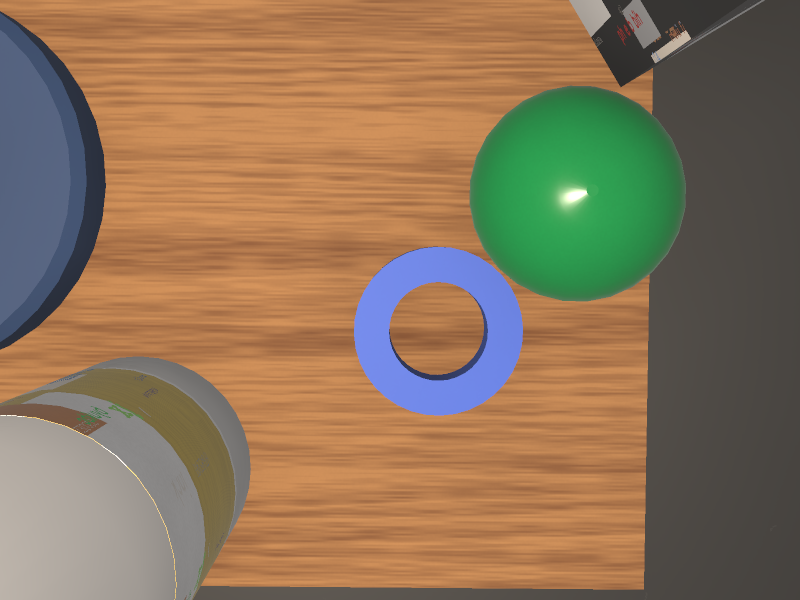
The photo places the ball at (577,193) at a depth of thirty-seven centimetres.
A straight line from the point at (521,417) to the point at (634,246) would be nine centimetres long.
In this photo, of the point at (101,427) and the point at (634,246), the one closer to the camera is the point at (101,427).
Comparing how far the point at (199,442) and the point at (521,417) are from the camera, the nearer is the point at (199,442).
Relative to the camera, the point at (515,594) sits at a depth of forty-five centimetres.
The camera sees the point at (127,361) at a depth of forty-two centimetres.
